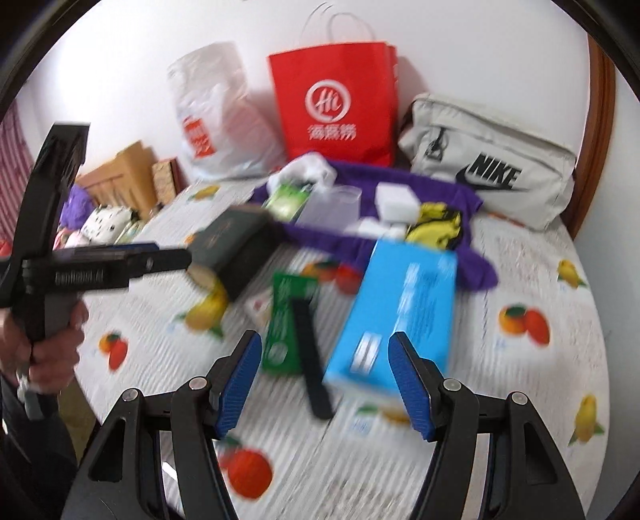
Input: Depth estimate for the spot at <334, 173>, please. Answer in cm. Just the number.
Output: 40.4
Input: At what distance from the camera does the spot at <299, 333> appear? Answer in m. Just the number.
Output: 0.243
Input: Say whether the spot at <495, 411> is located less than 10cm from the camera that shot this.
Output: yes
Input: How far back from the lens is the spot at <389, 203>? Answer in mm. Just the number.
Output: 318
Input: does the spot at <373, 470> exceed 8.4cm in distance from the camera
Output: yes
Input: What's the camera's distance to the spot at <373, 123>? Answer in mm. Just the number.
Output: 387
